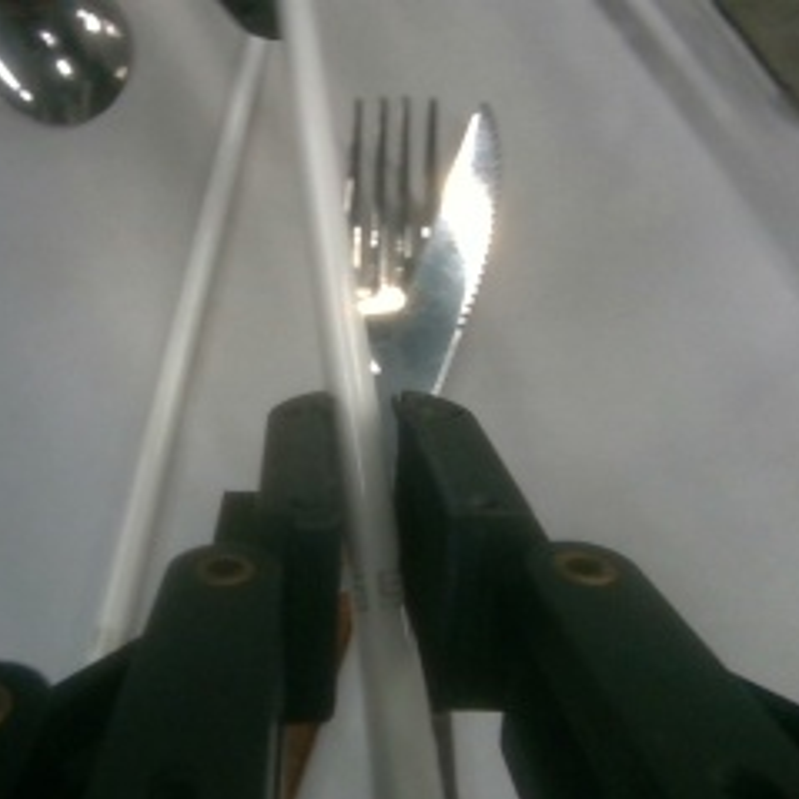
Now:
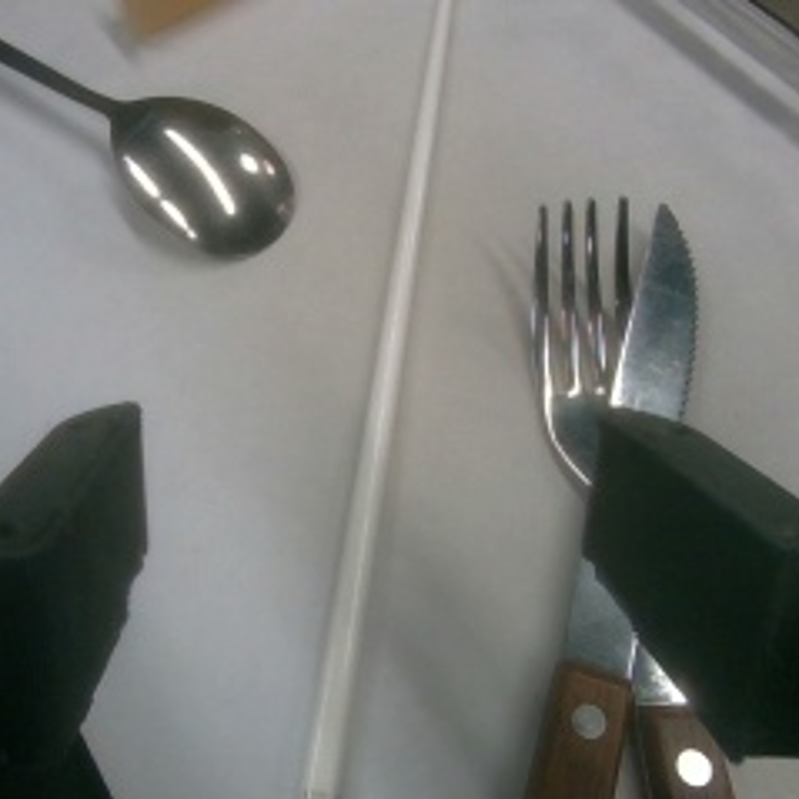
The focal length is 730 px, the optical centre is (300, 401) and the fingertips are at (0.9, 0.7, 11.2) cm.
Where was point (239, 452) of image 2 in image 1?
[55, 327]
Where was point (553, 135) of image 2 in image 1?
[393, 16]
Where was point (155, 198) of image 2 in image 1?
out of view
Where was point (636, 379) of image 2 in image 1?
[431, 281]
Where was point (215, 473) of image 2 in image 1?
[31, 345]
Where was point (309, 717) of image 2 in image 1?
[106, 566]
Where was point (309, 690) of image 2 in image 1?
[108, 542]
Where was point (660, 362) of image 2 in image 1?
[454, 267]
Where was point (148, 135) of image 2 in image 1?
out of view
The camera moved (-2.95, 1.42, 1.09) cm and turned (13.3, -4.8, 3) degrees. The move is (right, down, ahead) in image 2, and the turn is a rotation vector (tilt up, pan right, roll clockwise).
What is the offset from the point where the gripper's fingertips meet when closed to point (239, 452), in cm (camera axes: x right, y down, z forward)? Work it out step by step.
In image 1: (55, 327)
Lens distortion: small
With the camera's turn undone = (55, 327) rotated by (-13.3, 4.8, -3) degrees = (121, 508)
Parallax in x = 121 - 239 = -118 px
Pixels from centre = 121 - 300 = -179 px
Depth = (focal length * move right - pixels from centre * move ahead) / parallax = (730 * (-2.95) - (-179) * 1.09) / (-118) = (-2153.5 - (-195.11)) / (-118) = -1958.39 / (-118) = 16.6 cm
Right of the camera = (x - centre x) * depth / focal length = (239 - 300) * 16.6 / 730 = -1.4 cm
Down from the camera = (y - centre y) * depth / focal length = (452 - 401) * 16.6 / 730 = 1.2 cm
Offset = (right, down, depth) - fingertips = (-1.4, 1.2, 16.6) - (0.9, 0.7, 11.2) = (-2.3, 0.5, 5.4) cm
Would closing now pinch that exact spot? no
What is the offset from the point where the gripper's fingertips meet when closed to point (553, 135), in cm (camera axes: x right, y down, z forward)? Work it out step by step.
In image 1: (393, 16)
Lens distortion: small
With the camera's turn undone = (393, 16) rotated by (-13.3, 4.8, -3) degrees = (431, 203)
Parallax in x = 431 - 553 = -122 px
Pixels from centre = 431 - 300 = 131 px
Depth = (focal length * move right - pixels from centre * move ahead) / parallax = (730 * (-2.95) - 131 * 1.09) / (-122) = (-2153.5 - 142.79) / (-122) = -2296.29 / (-122) = 18.8 cm
Right of the camera = (x - centre x) * depth / focal length = (553 - 300) * 18.8 / 730 = 6.5 cm
Down from the camera = (y - centre y) * depth / focal length = (135 - 401) * 18.8 / 730 = -6.9 cm
Offset = (right, down, depth) - fingertips = (6.5, -6.9, 18.8) - (0.9, 0.7, 11.2) = (5.6, -7.6, 7.6) cm
Would closing now pinch that exact spot? no
